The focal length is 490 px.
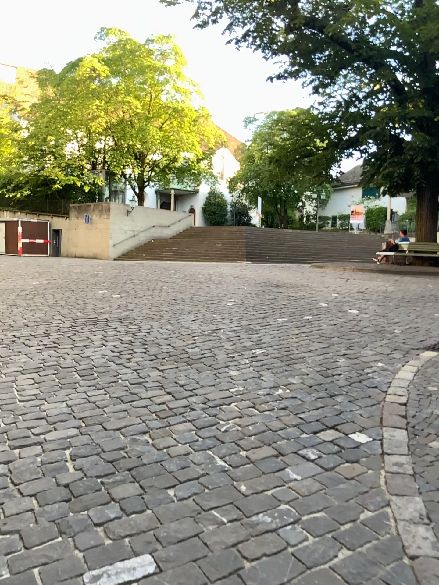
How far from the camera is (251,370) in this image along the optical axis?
14.3ft

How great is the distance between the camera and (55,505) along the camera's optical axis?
7.41 feet

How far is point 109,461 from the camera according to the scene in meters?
2.67

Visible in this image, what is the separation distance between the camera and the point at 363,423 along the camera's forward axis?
329 centimetres

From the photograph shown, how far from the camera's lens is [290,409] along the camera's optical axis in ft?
11.5

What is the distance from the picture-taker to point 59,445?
9.28ft

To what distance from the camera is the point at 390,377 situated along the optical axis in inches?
166

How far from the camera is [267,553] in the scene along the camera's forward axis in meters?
1.98

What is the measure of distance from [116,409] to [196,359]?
1355 millimetres

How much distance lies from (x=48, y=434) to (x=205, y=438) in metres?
0.97

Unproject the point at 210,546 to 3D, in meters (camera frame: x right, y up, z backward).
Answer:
(-0.03, -1.08, -2.01)

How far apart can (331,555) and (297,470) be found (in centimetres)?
66

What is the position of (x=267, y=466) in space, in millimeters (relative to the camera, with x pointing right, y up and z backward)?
(272, -1001, -2695)

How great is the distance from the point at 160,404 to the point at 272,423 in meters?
0.82

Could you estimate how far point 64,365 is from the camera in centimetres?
431

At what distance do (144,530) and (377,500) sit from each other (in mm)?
1140

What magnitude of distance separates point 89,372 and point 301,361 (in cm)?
197

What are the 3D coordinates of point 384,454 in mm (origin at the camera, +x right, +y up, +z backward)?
(971, -990, -2846)
